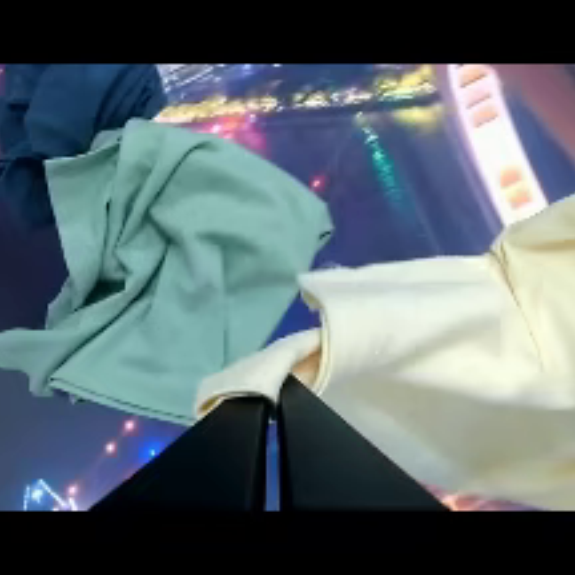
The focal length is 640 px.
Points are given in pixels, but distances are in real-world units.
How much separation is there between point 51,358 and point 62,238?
0.104 m

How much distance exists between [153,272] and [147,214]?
5.5 cm

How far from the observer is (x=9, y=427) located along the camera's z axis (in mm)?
580

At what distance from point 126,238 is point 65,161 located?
0.275ft

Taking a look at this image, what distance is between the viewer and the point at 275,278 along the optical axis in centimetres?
54.1

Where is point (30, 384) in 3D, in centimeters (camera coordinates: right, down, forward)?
(-23.3, 8.8, 57.1)

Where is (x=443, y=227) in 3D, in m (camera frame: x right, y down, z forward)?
(0.133, -0.051, 0.552)

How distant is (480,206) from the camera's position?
1.804 ft

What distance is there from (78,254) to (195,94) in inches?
8.36

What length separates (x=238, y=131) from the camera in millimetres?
617

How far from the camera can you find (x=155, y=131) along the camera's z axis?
58.1cm

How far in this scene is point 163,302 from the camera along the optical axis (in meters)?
0.537

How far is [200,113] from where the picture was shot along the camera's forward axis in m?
0.632

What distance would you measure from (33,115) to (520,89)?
16.80 inches

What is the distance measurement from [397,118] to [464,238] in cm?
12.9

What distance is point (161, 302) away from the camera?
53.7cm

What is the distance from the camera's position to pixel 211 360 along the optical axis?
0.519 m

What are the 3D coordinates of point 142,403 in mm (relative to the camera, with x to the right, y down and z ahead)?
(-116, 93, 507)
